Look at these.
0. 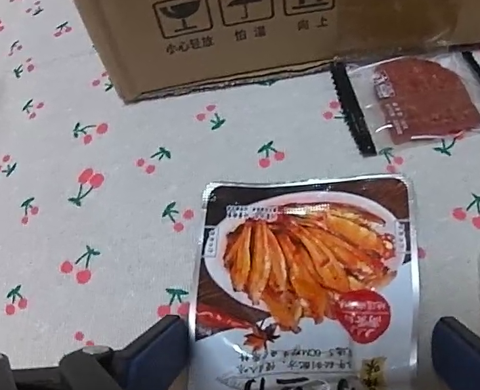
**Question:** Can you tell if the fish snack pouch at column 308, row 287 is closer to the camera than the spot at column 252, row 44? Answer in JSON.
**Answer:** {"result": true}

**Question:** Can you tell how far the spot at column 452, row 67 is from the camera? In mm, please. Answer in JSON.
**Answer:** {"result_mm": 206}

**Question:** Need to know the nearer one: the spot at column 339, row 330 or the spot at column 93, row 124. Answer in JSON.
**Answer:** {"result": "spot at column 339, row 330"}

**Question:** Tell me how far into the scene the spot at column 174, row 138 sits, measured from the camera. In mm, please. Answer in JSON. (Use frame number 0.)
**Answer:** {"result_mm": 205}

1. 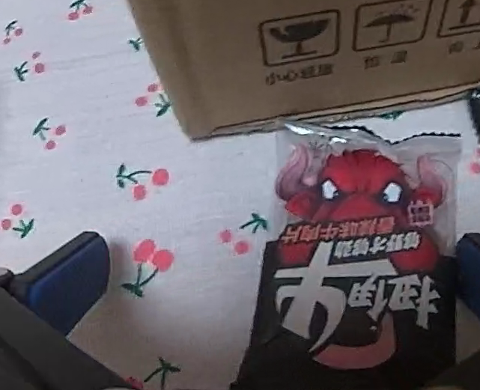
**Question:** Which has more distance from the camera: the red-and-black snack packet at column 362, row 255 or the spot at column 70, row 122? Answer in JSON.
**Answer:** {"result": "spot at column 70, row 122"}

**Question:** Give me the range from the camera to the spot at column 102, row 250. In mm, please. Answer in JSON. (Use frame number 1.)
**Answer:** {"result_mm": 144}

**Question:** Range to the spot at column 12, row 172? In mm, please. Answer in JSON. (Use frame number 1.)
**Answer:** {"result_mm": 182}

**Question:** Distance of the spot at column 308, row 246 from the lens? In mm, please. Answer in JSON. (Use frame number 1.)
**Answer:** {"result_mm": 142}

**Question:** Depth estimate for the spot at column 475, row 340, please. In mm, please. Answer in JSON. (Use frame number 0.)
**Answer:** {"result_mm": 111}

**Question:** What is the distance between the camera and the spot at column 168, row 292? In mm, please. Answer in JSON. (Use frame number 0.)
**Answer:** {"result_mm": 172}

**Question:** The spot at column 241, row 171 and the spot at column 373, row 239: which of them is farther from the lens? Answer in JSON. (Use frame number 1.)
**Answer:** {"result": "spot at column 241, row 171"}

